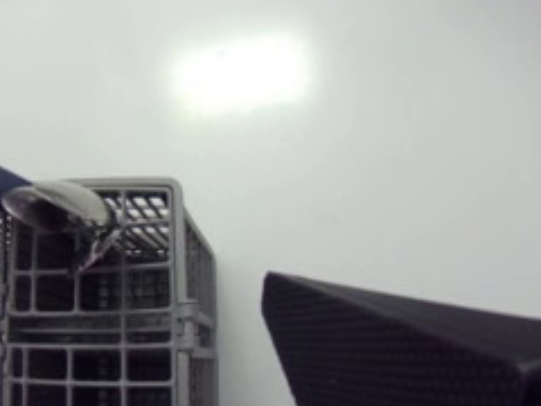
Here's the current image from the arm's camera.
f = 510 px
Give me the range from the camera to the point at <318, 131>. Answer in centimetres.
33.1 centimeters
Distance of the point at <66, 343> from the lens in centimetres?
18.2 centimeters
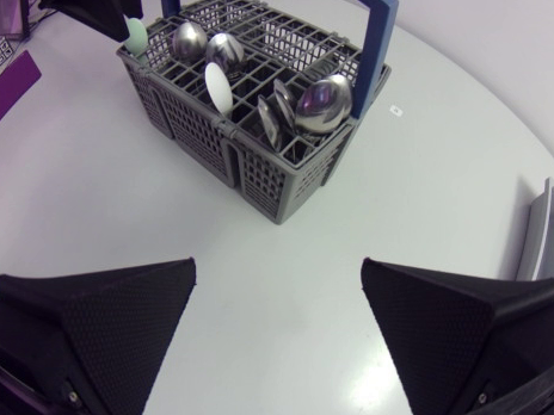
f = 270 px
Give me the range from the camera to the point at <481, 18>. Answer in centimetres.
30.7 centimeters
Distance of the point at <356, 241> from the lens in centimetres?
26.9 centimeters
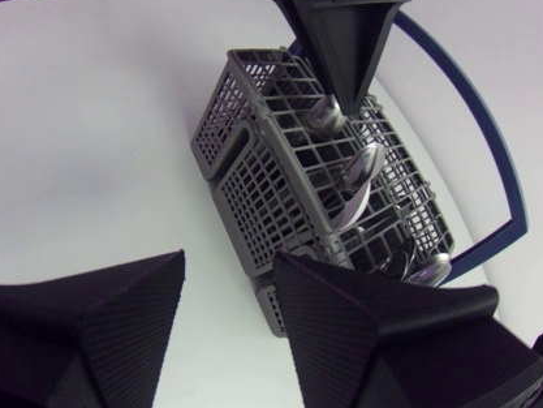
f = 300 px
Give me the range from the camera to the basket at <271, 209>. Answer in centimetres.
21.0 centimeters
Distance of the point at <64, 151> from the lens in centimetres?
21.7 centimeters
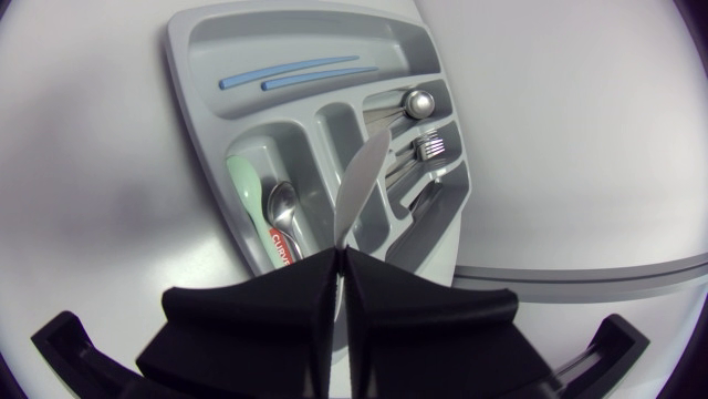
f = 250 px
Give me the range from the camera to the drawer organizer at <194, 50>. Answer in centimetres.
13.4 centimeters
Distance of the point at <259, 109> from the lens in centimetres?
17.7 centimeters
